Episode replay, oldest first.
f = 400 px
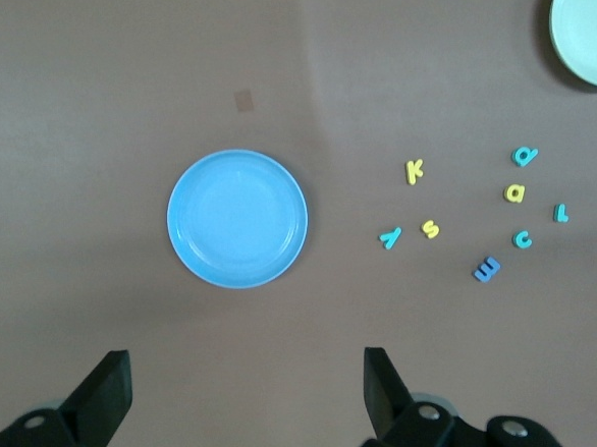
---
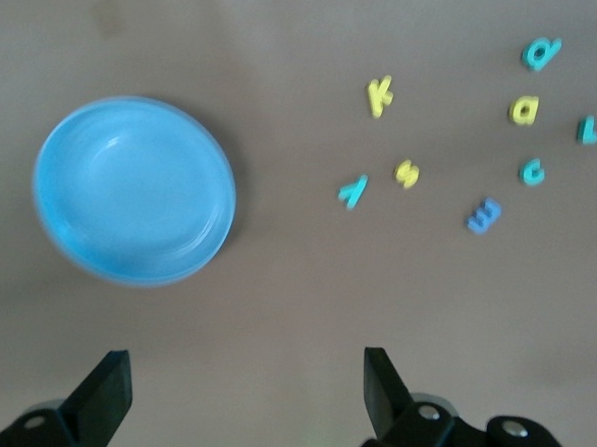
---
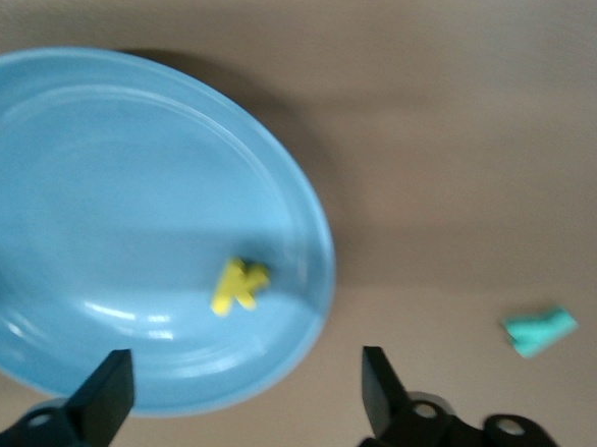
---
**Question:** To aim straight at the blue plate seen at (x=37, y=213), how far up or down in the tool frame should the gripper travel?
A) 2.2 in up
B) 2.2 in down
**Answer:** A) 2.2 in up

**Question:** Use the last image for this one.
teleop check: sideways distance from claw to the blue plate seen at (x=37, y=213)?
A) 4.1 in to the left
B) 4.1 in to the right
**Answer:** A) 4.1 in to the left

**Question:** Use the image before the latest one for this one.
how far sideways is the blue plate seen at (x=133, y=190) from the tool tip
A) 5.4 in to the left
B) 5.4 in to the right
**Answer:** A) 5.4 in to the left

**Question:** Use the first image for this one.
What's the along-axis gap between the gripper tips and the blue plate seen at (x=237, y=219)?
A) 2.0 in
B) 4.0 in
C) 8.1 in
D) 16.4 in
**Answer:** D) 16.4 in

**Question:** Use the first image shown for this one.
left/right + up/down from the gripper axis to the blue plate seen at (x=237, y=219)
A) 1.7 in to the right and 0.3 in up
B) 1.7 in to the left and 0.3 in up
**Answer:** B) 1.7 in to the left and 0.3 in up

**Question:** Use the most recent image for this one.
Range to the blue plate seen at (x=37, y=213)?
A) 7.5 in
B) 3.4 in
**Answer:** A) 7.5 in

